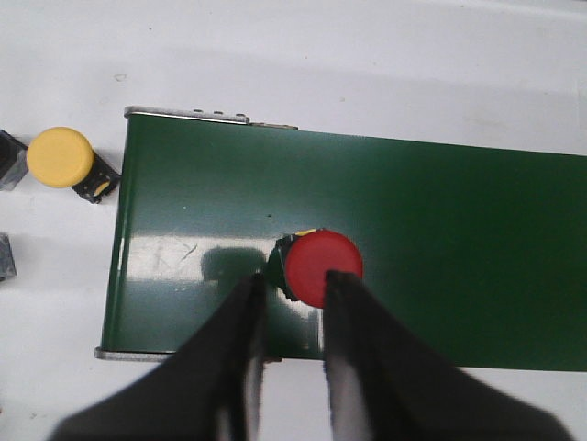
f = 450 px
Relative to the camera, the yellow button at pixel (60, 156) sits at a depth of 0.276 metres.
Looking at the surface at (194, 392) and the surface at (62, 18), the one further back is the surface at (62, 18).
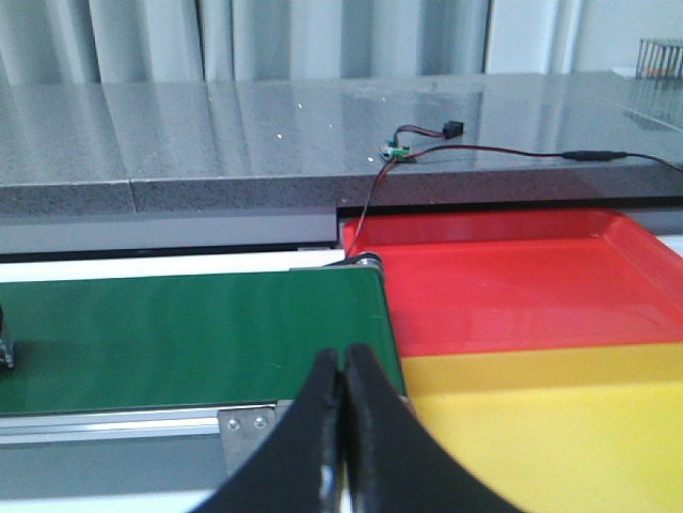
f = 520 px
Relative to the camera, the yellow tray at pixel (555, 429) sits at a depth of 0.365 metres.
Looking at the red tray at pixel (501, 289) and the surface at (600, 412), the one further back is the red tray at pixel (501, 289).
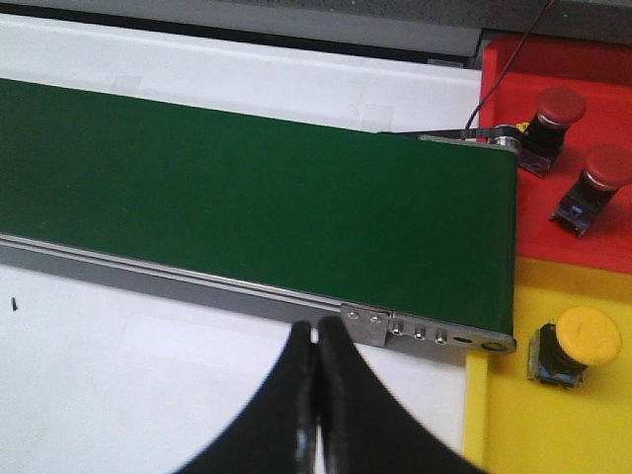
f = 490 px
Relative to the camera, the surface at (344, 374) sits at a depth of 0.086 metres.
Looking at the surface at (66, 165) and the yellow tray at pixel (534, 425), the one further back is the surface at (66, 165).
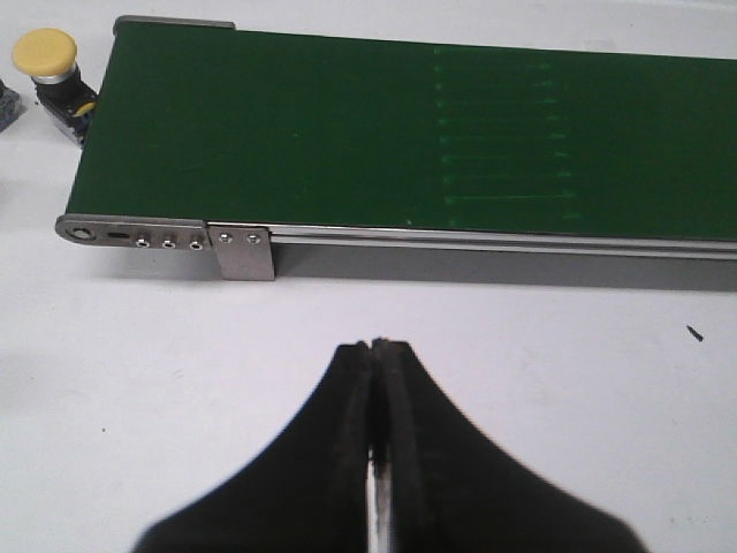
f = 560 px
Relative to the camera, the yellow button at pixel (50, 66) sits at a depth of 0.348 metres.
Looking at the surface at (278, 209) and the surface at (312, 27), the one further back is the surface at (312, 27).
